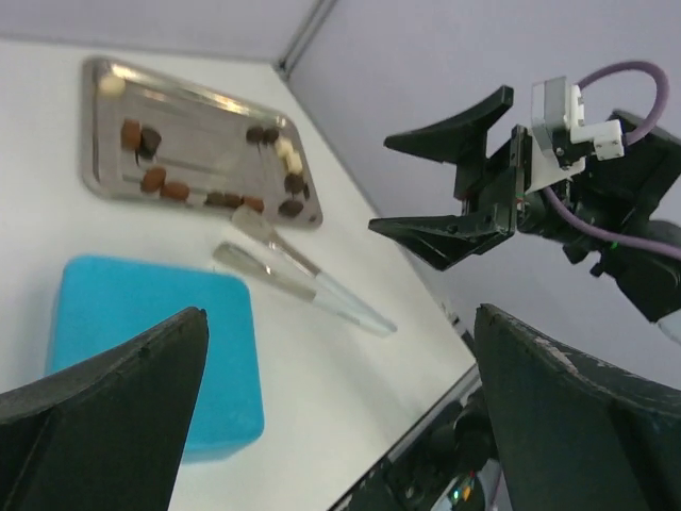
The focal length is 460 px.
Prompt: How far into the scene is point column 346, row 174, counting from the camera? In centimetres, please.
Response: Roughly 94.8 centimeters from the viewpoint.

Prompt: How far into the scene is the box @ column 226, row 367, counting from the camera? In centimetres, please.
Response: Roughly 45.0 centimeters from the viewpoint.

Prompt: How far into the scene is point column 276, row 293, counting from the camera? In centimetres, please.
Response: Roughly 62.2 centimeters from the viewpoint.

